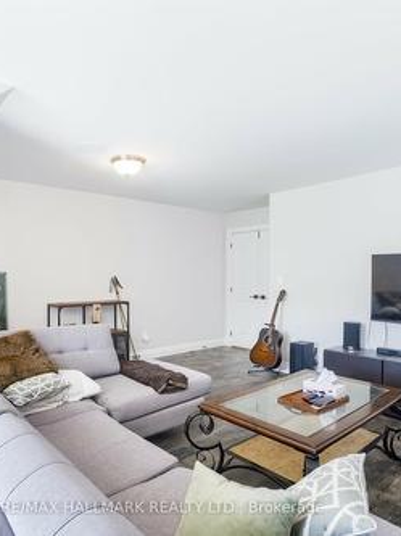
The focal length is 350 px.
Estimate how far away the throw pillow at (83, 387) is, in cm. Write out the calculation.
Edge pixels: (62, 392), (101, 392)
Actual size ≈ 27.5 cm
Apparent size = 101 − 62 = 39 px
Depth = focal length × actual size ÷ apparent size = 350 × 27.5 ÷ 39 = 246.8 cm
